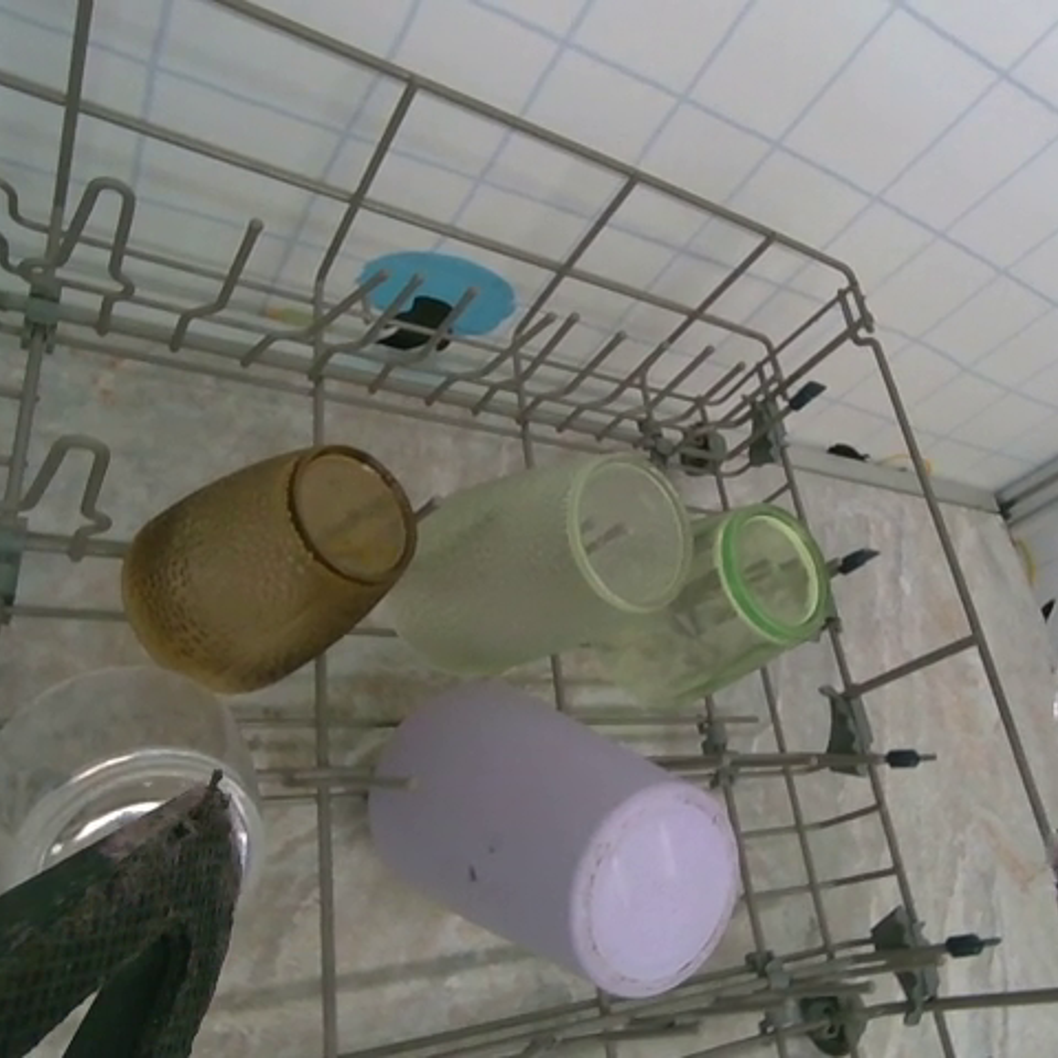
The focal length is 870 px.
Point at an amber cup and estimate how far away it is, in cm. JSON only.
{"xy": [274, 560], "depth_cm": 26.2}
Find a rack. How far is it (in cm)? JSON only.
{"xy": [607, 362], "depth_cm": 55.8}
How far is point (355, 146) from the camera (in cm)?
39.5
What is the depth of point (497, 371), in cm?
52.3
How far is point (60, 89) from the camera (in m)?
0.345
